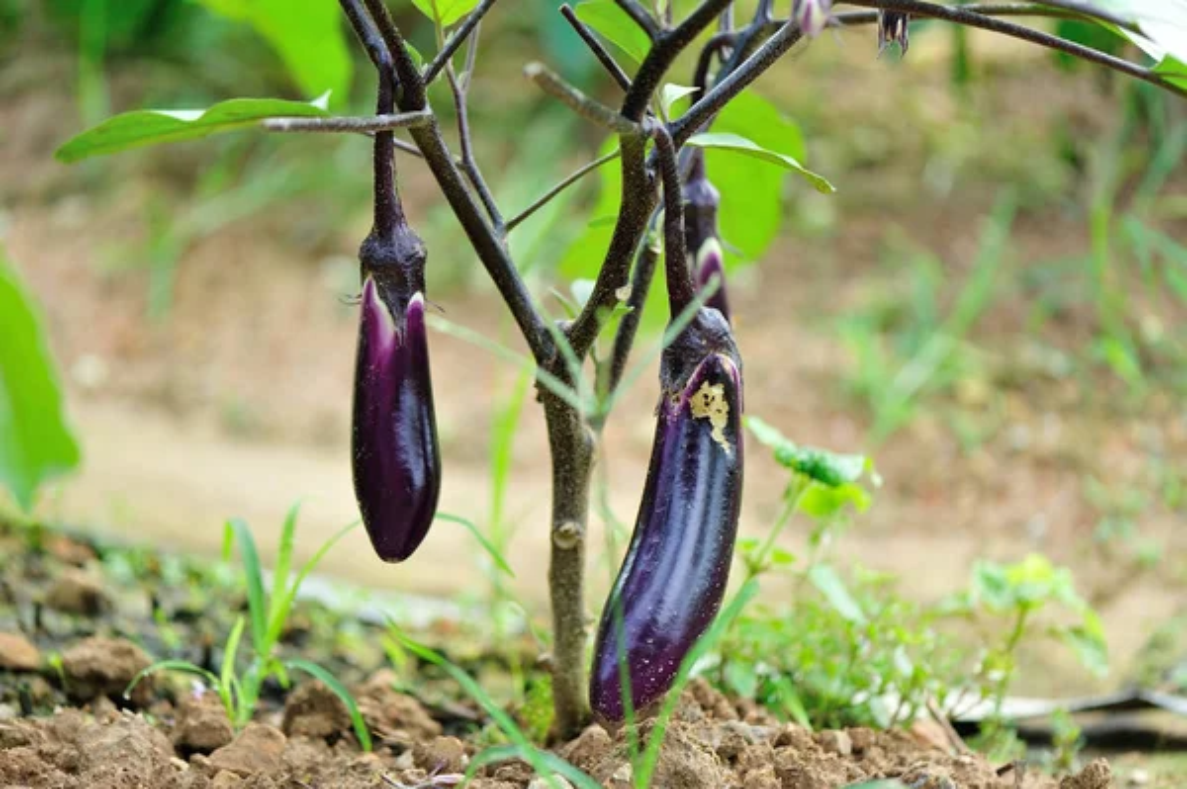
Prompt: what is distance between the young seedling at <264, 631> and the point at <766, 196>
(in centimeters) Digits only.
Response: 36.6

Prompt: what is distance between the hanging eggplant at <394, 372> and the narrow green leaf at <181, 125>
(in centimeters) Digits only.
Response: 13.8

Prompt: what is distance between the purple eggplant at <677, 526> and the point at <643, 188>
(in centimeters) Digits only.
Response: 13.8

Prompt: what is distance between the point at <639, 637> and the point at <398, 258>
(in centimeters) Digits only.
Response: 19.3

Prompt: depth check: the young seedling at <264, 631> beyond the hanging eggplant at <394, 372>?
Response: yep

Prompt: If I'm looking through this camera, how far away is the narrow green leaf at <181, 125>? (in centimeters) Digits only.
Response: 87.7

